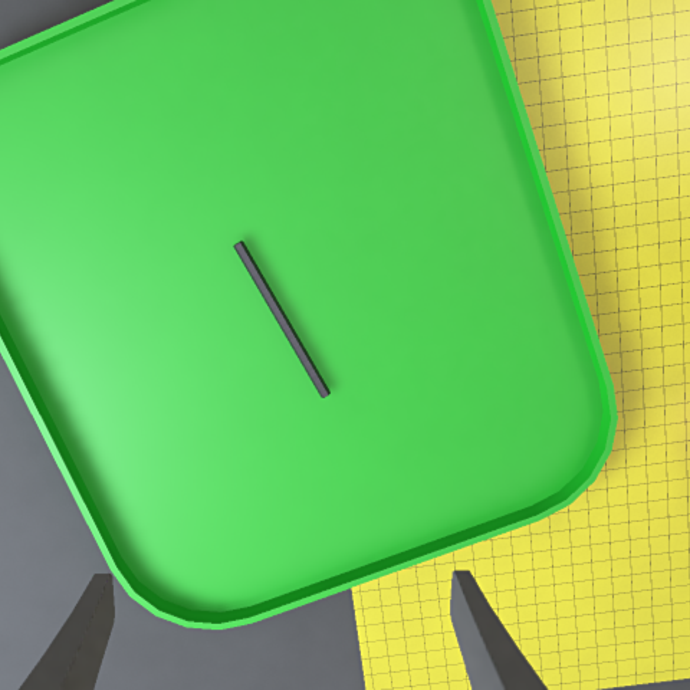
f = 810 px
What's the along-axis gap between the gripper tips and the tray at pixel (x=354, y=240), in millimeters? 209 mm.
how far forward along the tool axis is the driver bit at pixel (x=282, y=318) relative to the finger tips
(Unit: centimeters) 20.4 cm.
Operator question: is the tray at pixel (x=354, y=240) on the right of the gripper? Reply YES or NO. YES.
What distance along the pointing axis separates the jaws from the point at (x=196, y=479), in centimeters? 20.6 cm.
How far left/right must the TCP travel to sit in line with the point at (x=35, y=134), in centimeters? Left by 10.3 cm.
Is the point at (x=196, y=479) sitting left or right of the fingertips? Left.
